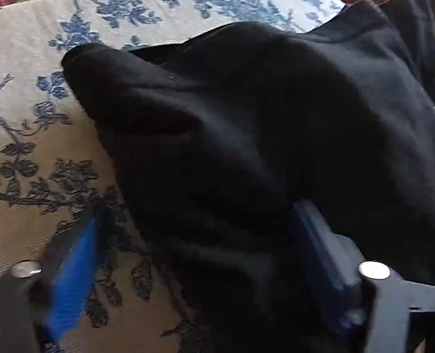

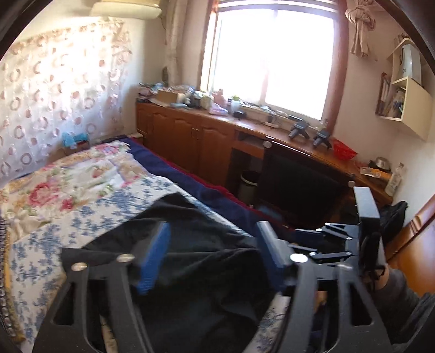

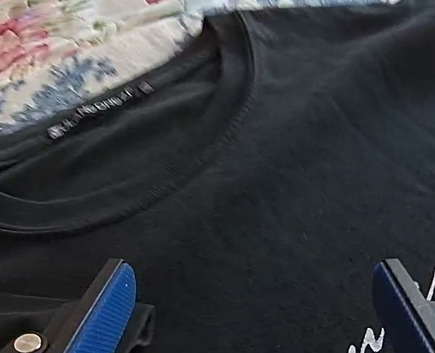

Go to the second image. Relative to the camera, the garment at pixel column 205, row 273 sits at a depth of 21.3 cm.
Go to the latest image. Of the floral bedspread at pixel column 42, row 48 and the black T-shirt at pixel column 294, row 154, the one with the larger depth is the floral bedspread.
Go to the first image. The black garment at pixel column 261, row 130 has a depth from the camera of 11.8 cm.
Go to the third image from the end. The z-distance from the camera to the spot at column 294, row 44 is 12.3 cm.
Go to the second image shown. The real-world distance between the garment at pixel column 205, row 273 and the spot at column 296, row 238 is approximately 14.1 cm.
